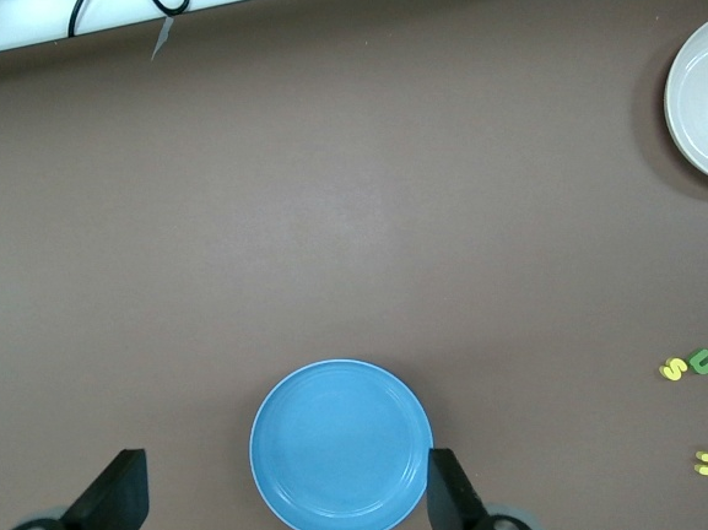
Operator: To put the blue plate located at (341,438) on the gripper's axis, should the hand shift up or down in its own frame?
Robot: down
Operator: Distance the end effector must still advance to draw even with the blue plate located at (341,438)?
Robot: 35.3 centimetres
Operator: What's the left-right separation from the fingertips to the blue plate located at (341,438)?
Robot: right: 3.5 centimetres
